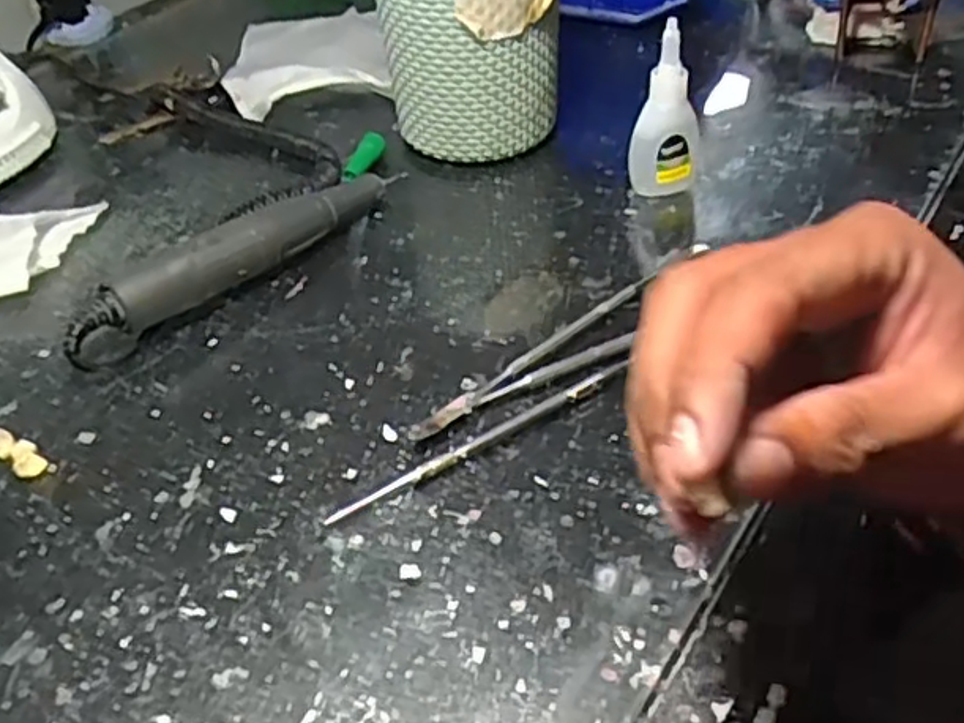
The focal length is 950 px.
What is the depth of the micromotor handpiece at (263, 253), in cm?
44.4
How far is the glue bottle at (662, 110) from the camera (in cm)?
46.1
